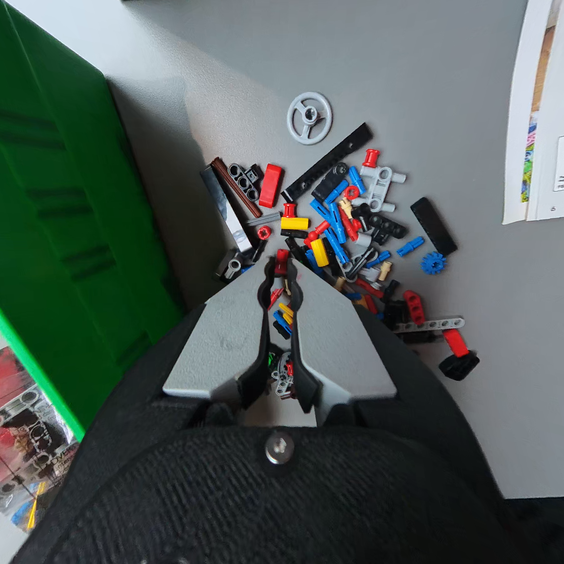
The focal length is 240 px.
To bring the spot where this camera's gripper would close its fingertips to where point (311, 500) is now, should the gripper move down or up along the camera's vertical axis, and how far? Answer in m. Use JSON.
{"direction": "down", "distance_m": 0.054}

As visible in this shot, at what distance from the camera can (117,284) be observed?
0.355ft

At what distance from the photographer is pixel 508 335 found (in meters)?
0.167

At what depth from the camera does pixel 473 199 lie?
0.136m

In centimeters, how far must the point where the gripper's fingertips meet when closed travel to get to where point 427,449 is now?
11.7

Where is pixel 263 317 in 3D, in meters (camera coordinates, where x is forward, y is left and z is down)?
(0.089, 0.007, 0.013)

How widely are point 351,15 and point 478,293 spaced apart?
0.171 meters

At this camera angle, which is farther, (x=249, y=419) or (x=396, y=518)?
(x=249, y=419)

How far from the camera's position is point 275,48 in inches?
4.61

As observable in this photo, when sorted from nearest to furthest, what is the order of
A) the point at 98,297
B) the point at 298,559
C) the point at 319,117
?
the point at 298,559
the point at 98,297
the point at 319,117

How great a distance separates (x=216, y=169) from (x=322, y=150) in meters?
0.061

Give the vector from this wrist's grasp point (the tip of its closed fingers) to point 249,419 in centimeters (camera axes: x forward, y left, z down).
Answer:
(6.5, 3.0, 14.2)

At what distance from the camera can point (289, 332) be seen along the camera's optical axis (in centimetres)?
17.3

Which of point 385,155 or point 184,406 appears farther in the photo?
point 385,155

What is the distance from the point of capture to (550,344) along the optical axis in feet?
0.547

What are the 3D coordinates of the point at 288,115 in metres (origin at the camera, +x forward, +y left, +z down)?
(0.124, -0.003, -0.087)

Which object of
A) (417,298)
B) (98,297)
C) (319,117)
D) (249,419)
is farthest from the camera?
(249,419)

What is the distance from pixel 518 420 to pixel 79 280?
0.313 m

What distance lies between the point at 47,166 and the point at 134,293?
59 mm

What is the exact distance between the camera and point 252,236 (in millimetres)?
151

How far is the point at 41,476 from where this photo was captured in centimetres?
13.0

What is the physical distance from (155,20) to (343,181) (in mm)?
122

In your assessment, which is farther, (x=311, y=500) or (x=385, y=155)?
(x=385, y=155)

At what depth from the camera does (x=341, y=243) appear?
0.140 metres

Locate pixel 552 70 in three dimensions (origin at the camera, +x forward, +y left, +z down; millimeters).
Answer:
(111, -127, -99)

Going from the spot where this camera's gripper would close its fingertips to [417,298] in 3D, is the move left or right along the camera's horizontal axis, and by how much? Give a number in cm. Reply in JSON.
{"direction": "right", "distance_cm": 8.8}

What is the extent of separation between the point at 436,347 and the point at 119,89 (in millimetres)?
258
